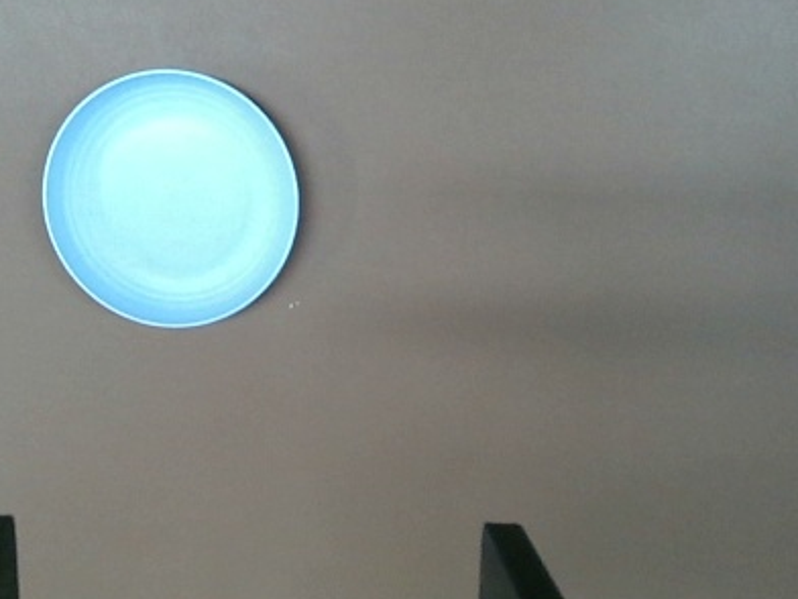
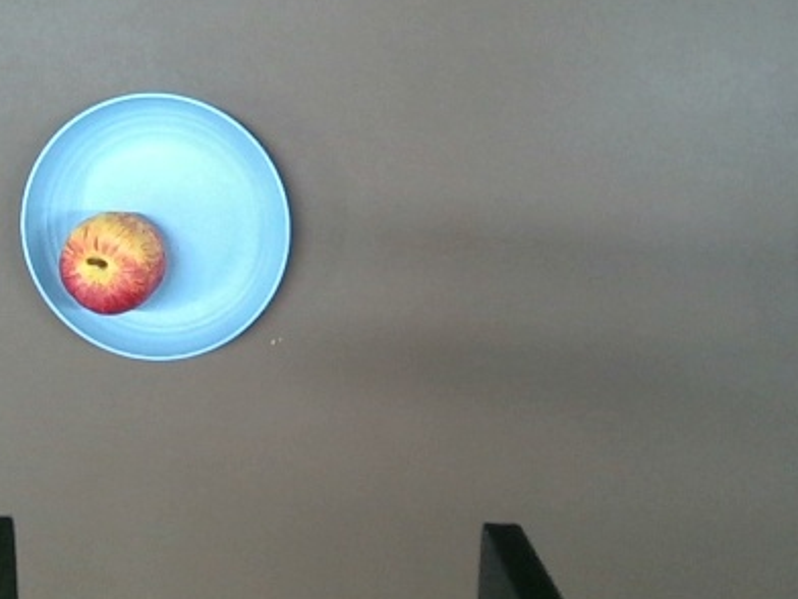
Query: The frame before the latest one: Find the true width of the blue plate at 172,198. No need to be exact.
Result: Probably around 8 in.
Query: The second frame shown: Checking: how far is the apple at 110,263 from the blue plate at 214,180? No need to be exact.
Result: Estimated: 4 in.
